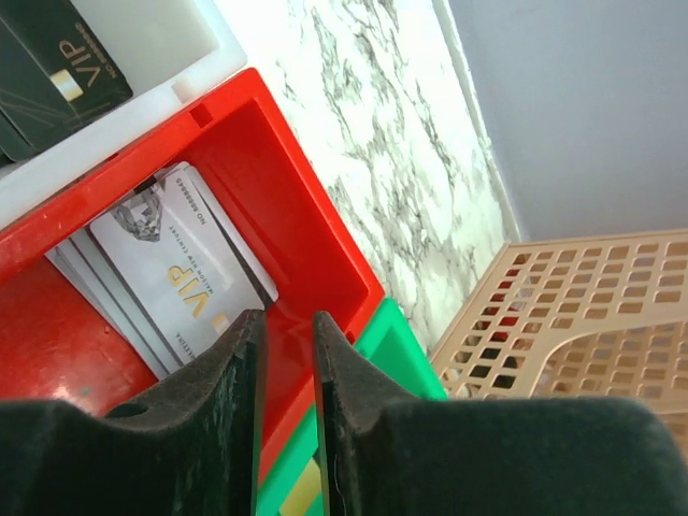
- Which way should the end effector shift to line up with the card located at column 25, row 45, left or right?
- Left.
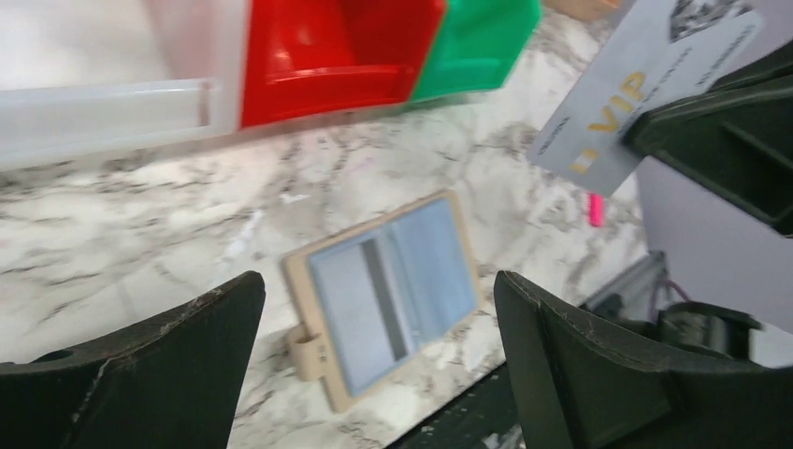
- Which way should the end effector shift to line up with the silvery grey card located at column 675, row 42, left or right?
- Right.
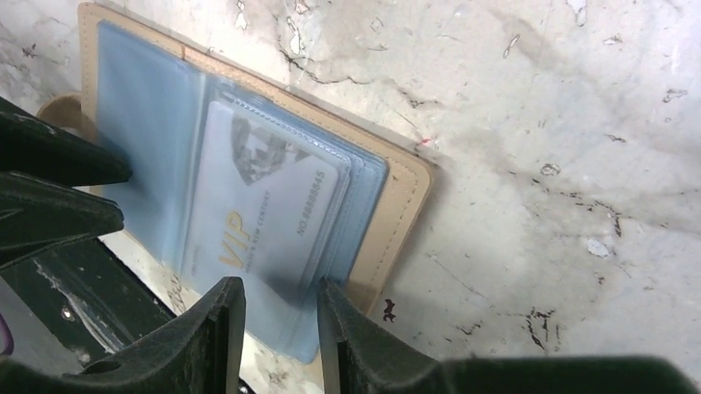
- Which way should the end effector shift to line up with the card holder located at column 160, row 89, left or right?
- Left.
